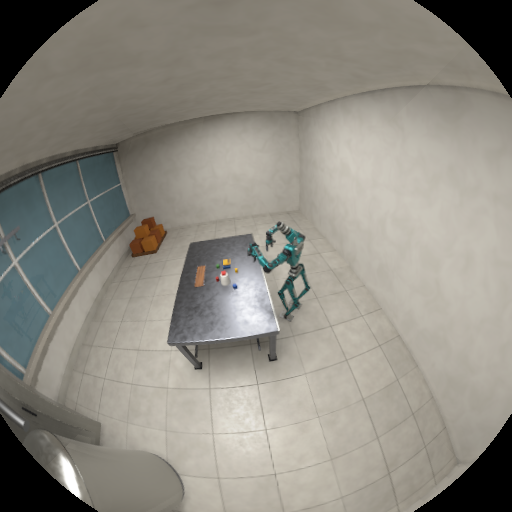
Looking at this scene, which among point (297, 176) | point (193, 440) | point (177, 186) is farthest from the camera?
point (297, 176)

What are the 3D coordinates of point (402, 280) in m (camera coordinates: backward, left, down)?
(-1.995, -2.111, 0.353)

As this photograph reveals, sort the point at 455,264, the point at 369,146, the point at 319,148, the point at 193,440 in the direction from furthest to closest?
the point at 319,148
the point at 369,146
the point at 193,440
the point at 455,264

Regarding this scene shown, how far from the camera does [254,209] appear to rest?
5.817 m

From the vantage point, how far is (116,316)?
8.790 feet

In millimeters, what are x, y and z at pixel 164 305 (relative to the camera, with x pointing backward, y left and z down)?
(-2942, 1675, 906)

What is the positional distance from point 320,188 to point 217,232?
3061mm

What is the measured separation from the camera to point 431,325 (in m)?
1.404

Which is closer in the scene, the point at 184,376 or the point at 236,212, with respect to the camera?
the point at 184,376

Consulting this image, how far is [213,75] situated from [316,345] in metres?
3.780

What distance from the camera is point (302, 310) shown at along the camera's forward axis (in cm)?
270.8

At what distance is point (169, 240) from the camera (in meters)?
4.962

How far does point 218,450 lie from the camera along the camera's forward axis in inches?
43.65

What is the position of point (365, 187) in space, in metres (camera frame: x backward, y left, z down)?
(-2.518, -1.847, -1.156)

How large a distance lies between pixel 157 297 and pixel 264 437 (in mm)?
2970

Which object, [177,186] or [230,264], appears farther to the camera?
[177,186]

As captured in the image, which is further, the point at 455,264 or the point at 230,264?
the point at 230,264

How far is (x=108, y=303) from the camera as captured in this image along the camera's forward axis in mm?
2947

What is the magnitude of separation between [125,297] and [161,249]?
182.6 cm

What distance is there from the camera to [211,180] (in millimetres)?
5047

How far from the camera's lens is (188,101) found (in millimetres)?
2249

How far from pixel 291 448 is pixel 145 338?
8.527ft

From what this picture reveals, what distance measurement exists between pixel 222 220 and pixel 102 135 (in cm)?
437.4
